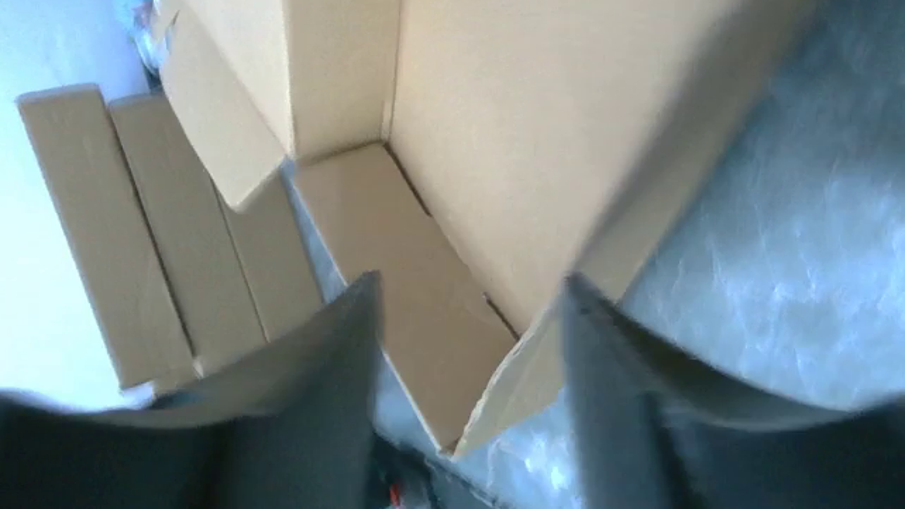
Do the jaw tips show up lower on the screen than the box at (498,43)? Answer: Yes.
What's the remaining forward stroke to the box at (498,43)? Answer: 130 millimeters.
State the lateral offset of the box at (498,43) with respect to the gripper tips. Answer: 11 millimeters to the right.
